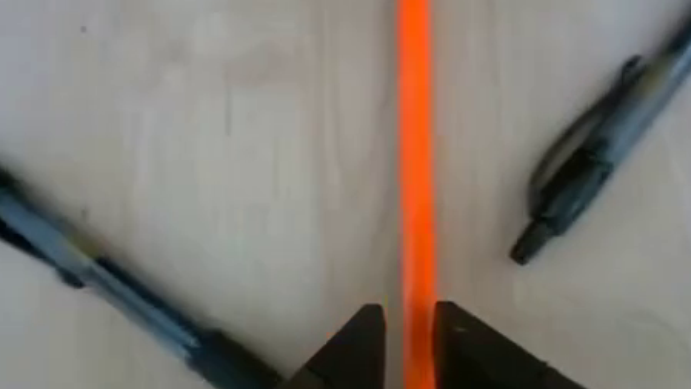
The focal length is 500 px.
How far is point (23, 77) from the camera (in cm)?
12.8
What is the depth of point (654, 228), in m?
0.12
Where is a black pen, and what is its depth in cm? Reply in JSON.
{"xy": [591, 148], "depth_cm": 11.3}
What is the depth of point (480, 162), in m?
0.12
